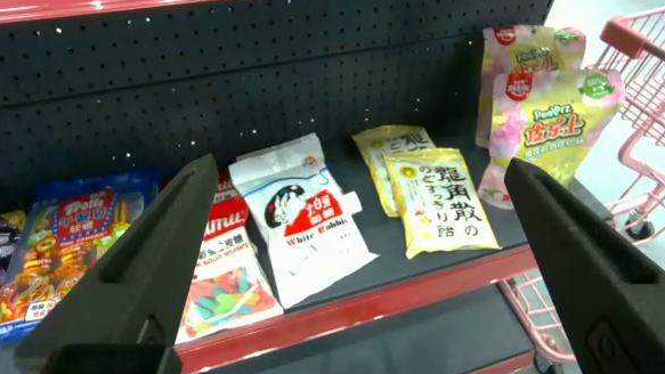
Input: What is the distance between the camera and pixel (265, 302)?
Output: Around 458mm
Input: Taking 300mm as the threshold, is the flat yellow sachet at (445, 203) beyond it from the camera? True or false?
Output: True
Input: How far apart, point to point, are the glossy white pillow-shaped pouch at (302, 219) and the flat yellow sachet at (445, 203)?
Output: Around 208mm
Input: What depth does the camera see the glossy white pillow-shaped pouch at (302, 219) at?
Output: Around 502mm
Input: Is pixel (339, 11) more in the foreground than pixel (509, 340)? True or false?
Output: True
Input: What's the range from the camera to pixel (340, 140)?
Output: Around 661mm
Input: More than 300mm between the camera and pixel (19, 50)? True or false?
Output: True
